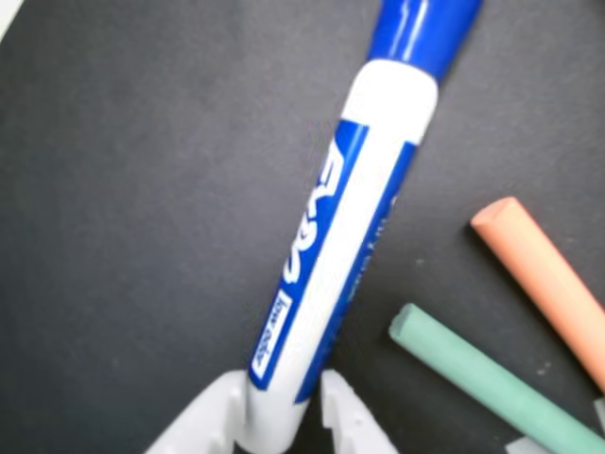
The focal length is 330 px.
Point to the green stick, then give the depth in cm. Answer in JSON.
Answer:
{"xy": [482, 383], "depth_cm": 7.1}

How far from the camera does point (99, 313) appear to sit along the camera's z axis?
103 mm

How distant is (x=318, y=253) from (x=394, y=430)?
0.056 metres

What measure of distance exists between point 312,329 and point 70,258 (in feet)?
0.262

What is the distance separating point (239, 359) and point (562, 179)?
0.295 feet

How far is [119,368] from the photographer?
106 millimetres

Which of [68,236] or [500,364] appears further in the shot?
[68,236]

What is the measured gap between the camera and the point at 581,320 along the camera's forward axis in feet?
0.212

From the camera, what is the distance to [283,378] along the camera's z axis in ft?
0.248

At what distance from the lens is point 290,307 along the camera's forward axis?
7.3cm

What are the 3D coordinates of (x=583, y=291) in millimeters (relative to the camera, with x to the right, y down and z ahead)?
(56, 12, 64)

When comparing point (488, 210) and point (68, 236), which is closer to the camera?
point (488, 210)

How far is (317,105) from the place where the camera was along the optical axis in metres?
0.075

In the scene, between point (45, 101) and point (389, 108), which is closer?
point (389, 108)

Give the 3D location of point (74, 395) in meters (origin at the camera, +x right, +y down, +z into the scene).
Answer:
(-0.079, 0.057, 0.114)

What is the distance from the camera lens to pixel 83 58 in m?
0.086

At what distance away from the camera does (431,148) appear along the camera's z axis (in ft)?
0.234
